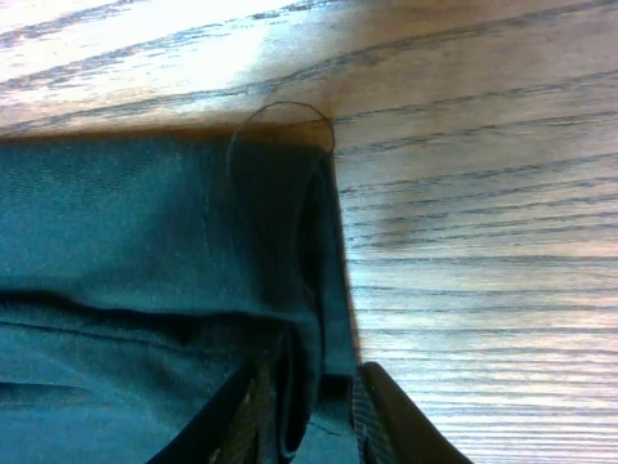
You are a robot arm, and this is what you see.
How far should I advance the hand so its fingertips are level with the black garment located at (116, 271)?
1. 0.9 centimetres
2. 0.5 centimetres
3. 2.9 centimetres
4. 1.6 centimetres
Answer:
3
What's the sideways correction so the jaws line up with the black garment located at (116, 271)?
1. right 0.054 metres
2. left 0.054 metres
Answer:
2
